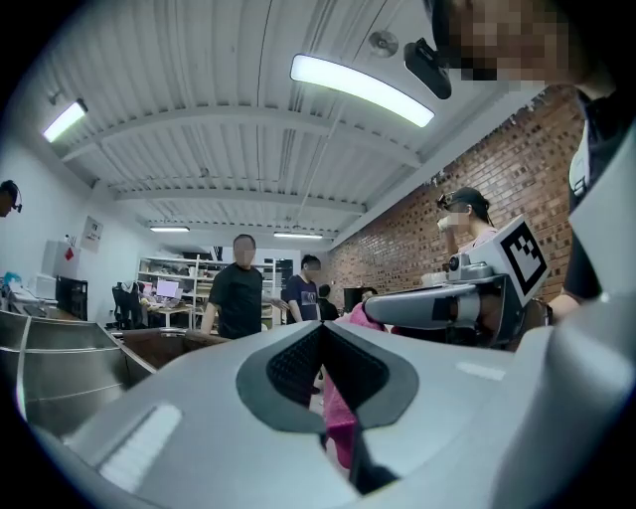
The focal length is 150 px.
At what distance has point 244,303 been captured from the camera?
0.991 metres

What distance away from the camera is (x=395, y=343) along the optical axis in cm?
6.6

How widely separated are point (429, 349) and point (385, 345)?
0.023m

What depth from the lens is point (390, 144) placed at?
76.87 inches

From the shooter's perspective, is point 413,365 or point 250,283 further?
point 250,283

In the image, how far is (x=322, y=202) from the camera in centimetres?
346.5

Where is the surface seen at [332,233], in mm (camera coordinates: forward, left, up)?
(4776, -431, 391)

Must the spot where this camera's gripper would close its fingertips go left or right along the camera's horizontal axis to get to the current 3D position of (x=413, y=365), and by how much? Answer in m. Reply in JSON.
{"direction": "right", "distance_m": 0.033}

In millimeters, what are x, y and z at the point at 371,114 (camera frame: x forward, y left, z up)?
(1576, -699, 1748)

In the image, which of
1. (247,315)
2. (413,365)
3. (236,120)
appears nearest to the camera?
(413,365)

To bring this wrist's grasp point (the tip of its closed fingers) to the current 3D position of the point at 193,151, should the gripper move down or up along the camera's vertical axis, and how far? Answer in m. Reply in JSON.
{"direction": "up", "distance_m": 1.626}

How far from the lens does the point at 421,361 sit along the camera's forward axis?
0.160ft

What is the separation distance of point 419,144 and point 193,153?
3.829 metres

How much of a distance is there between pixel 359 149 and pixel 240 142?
189.2cm

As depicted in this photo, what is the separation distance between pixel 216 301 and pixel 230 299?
0.341 feet

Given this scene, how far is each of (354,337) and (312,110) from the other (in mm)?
2252

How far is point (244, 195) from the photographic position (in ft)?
9.769

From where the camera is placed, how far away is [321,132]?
1686 mm

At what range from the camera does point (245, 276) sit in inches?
41.13

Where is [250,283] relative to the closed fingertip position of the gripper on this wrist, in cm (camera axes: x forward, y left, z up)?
(93.4, 51.5, -23.5)

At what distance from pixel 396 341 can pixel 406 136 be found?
2.846 m

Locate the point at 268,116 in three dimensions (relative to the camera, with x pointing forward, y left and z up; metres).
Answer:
(1.432, 0.603, 1.547)

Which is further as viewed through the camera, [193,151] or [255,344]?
[193,151]

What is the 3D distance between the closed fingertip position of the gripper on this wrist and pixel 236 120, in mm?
2282

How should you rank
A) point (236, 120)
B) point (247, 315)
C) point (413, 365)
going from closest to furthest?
point (413, 365), point (247, 315), point (236, 120)

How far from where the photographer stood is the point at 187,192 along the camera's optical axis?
8.385 feet
